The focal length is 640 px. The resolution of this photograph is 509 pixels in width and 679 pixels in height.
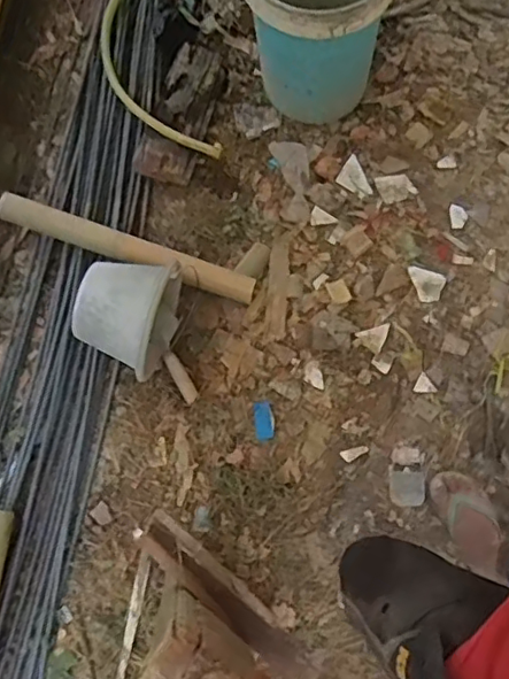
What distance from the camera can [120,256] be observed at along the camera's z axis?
150.1cm

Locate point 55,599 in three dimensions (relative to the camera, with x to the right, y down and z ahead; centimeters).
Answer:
(-40.9, 54.1, 136.3)

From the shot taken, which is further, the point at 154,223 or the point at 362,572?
the point at 154,223

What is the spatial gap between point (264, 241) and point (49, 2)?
92.2 cm

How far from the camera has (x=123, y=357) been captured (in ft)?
4.55

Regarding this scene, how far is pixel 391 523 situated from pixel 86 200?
1.02m

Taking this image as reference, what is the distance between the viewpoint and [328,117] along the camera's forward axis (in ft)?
5.58

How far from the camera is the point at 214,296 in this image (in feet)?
5.06

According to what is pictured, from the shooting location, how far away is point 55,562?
139.0 cm

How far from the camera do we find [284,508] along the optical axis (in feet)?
4.54

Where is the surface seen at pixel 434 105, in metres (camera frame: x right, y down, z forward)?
(0.473, -0.610, 1.670)

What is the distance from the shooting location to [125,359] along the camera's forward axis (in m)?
1.38

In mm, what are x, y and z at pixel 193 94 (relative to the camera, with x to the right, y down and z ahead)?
(-149, -616, 1679)

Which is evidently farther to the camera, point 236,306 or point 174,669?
point 236,306

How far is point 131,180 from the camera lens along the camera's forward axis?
1613 mm

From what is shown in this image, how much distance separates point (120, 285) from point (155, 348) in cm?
17.4

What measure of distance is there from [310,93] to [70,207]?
66.7cm

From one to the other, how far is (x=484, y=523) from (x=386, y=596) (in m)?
0.74

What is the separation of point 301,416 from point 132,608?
53.5cm

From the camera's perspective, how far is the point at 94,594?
1360 mm

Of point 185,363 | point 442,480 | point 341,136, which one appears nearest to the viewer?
point 442,480

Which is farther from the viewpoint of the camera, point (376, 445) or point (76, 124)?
point (76, 124)

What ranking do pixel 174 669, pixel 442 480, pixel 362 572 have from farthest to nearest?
pixel 442 480 > pixel 362 572 > pixel 174 669
